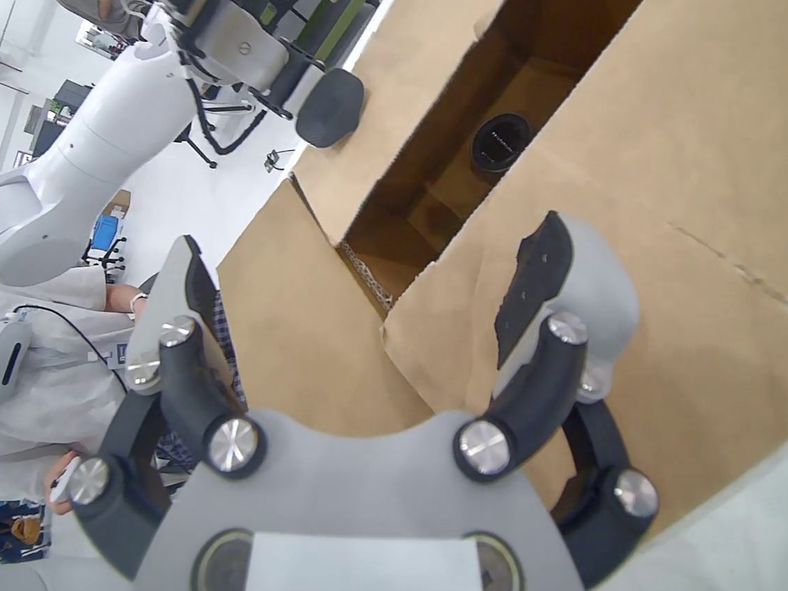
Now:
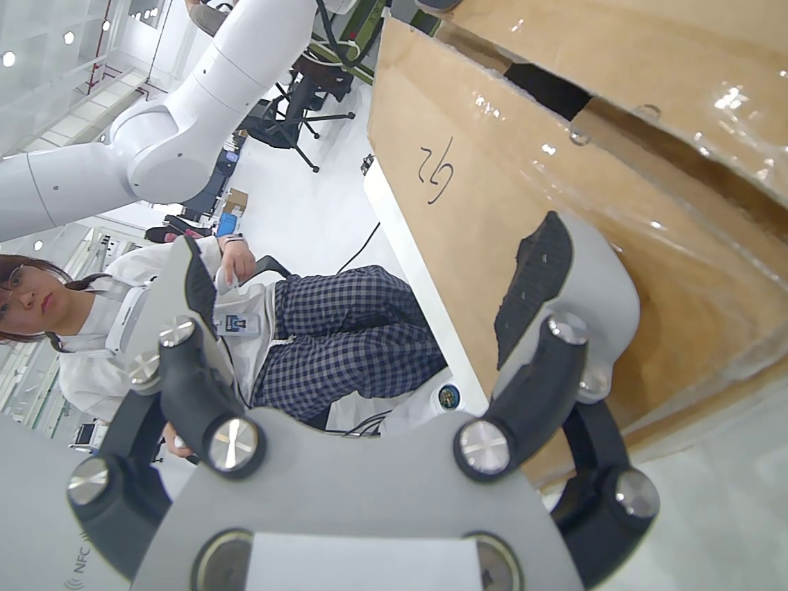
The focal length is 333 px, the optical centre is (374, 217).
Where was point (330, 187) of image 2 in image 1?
[230, 183]
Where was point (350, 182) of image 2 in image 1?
[253, 178]
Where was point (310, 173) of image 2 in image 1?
[206, 168]
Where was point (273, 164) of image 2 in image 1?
[160, 159]
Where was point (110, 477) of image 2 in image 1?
on the gripper
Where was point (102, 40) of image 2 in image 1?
out of view
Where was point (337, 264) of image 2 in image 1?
hidden
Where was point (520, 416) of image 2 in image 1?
on the gripper
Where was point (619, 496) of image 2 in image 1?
on the gripper
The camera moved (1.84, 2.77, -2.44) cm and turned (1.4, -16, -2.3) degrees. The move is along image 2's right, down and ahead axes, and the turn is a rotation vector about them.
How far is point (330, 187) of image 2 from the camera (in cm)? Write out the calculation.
In image 1: (230, 183)
Lens distortion: small
Without the rotation = (230, 183) rotated by (-1.4, 16, 2.3) degrees = (332, 190)
Shift in y = 190 - 187 = 3 px, too small to triangulate
Depth by eye ≈ 234.5 cm
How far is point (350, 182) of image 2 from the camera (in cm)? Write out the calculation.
In image 1: (253, 178)
Lens distortion: small
Without the rotation = (253, 178) rotated by (-1.4, 16, 2.3) degrees = (352, 186)
Shift in y = 186 - 182 = 4 px, too small to triangulate
Depth by eye ≈ 209.1 cm
